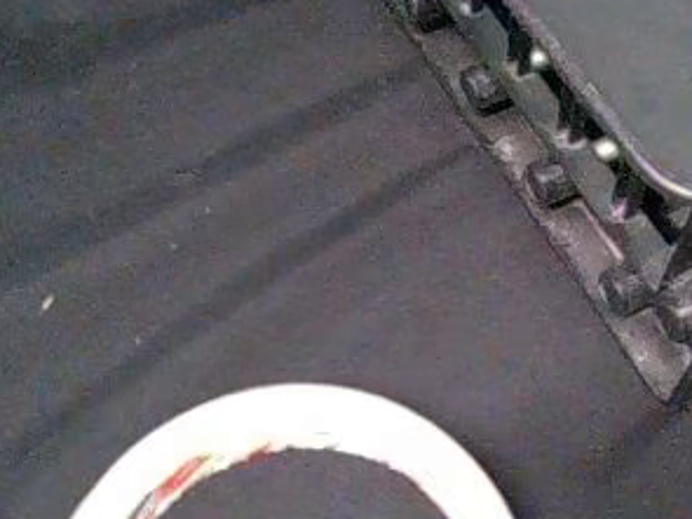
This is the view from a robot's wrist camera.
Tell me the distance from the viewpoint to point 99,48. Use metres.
0.266 m
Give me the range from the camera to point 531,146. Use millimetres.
222 mm
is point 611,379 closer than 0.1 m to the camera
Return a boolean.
False
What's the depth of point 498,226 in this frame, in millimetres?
221 mm
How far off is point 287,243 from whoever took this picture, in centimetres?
22.7 cm
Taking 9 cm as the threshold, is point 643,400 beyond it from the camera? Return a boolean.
True
